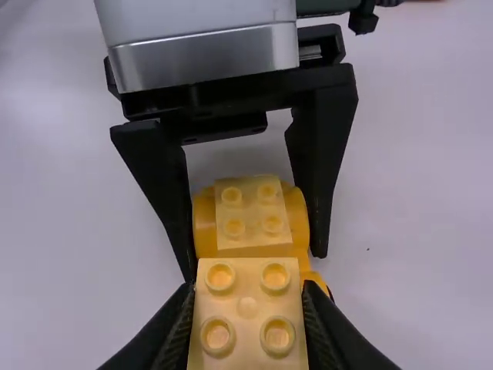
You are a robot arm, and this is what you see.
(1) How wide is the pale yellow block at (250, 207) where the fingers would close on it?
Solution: Around 30 millimeters
